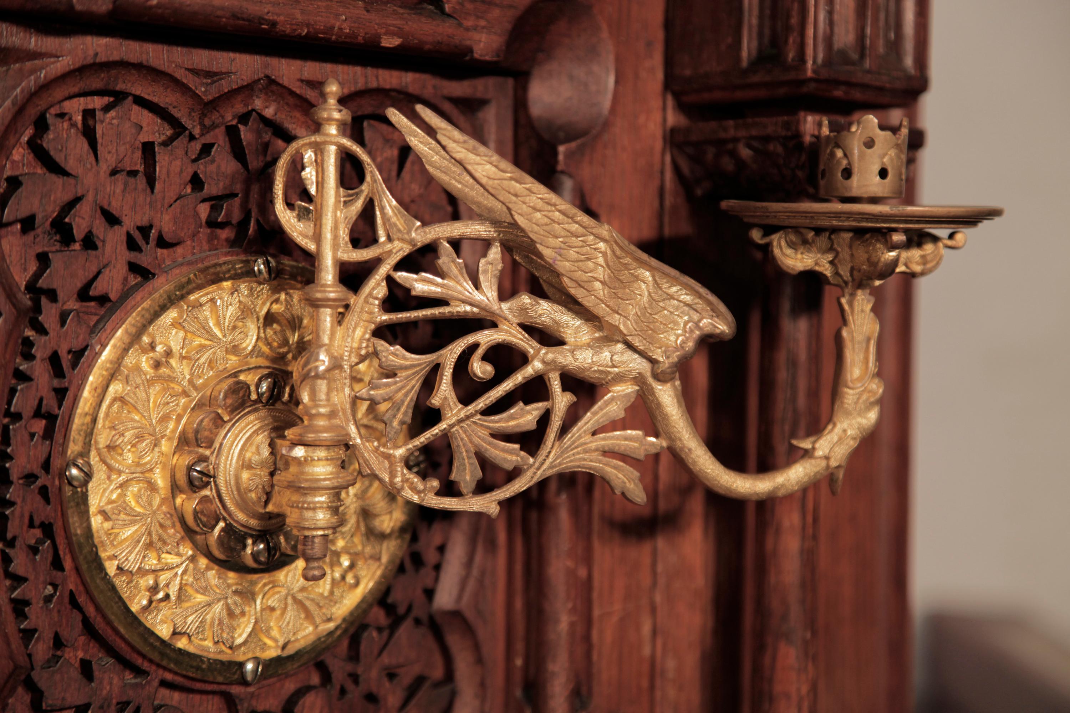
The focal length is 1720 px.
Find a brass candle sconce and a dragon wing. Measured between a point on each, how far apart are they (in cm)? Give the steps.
Brass candle sconce: at (322, 401), depth ~ 52.9 cm
Dragon wing: at (596, 260), depth ~ 54.7 cm
Offset across the image ~ 9.6 cm
Depth offset = 54.7 - 52.9 = 1.8 cm
Total distance = sqrt(offset across the image**2 + depth offset**2) = sqrt(9.6**2 + 1.8**2) = 9.8 cm
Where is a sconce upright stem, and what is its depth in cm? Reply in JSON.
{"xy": [318, 365], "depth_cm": 52.9}
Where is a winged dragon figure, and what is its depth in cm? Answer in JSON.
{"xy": [610, 311], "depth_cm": 55.1}
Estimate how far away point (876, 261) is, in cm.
56.8
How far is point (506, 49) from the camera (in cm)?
60.1
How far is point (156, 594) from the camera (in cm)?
55.5
